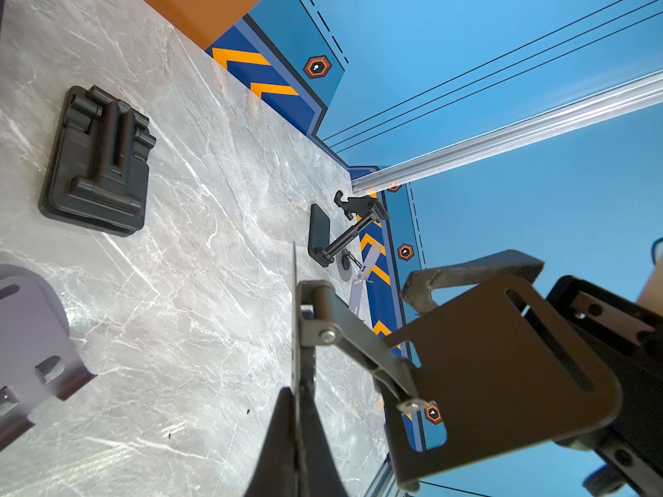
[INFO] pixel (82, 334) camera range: 7.8 inches
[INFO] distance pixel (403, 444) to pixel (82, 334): 9.4 inches
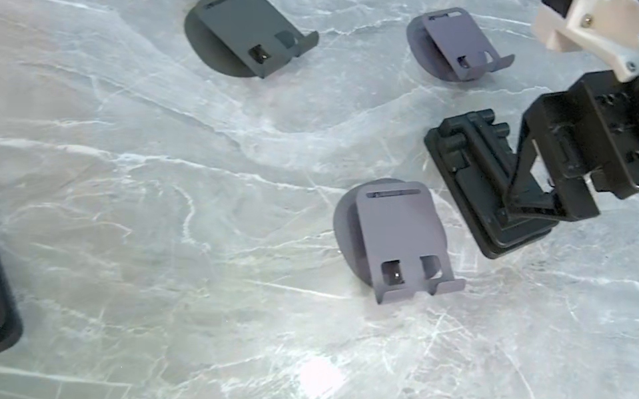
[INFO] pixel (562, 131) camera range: 9.1 inches
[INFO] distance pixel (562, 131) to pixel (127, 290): 10.2 inches
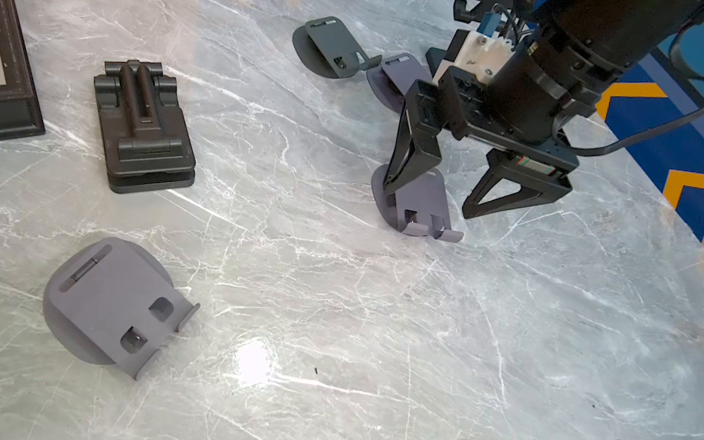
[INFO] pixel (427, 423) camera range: 11.7 inches
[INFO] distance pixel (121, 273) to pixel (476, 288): 12.5 inches
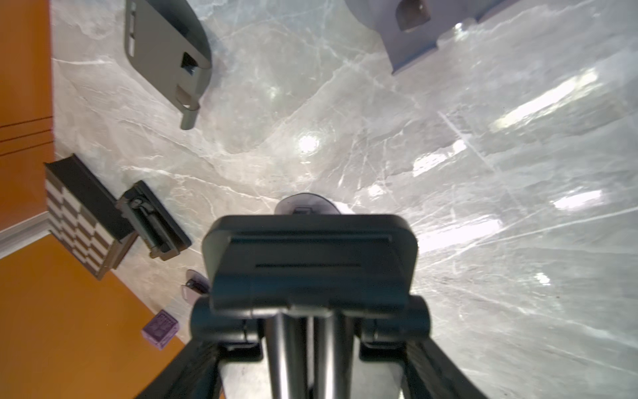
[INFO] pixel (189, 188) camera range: 11.3 inches
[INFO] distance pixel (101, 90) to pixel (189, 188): 5.8 inches
